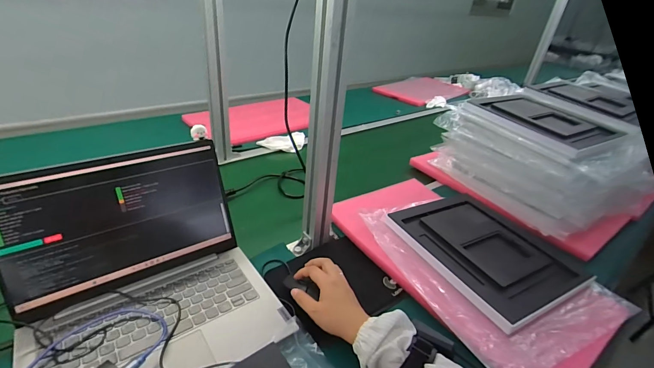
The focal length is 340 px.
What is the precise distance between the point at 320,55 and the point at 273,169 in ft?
1.720

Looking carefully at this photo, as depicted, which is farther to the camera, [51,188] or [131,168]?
[131,168]

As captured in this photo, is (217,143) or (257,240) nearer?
(257,240)

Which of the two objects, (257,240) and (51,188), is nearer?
(51,188)

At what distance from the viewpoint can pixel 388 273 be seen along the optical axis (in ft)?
2.046

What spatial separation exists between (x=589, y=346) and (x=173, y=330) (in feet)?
1.935

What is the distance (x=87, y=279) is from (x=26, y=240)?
3.76 inches

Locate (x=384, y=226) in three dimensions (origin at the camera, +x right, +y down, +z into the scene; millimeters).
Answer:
(120, 89, 704)

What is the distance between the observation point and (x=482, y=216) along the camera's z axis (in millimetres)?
714

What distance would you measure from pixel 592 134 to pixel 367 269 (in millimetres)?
695

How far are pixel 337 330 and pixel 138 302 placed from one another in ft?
1.005

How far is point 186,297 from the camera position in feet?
1.743

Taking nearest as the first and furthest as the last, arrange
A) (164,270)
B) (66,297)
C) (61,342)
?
(61,342)
(66,297)
(164,270)

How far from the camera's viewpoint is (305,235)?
666 millimetres

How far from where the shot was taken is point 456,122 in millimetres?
915

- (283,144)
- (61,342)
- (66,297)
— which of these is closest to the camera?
(61,342)

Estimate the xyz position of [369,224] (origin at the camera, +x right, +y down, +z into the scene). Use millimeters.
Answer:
(87, 83, 690)

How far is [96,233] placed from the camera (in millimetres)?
514

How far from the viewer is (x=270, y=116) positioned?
1.335m

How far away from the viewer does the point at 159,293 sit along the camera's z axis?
1.751 ft

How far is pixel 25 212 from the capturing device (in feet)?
1.514

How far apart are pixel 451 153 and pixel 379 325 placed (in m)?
0.610

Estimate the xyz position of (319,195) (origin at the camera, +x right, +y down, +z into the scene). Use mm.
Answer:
(-13, 21, 604)
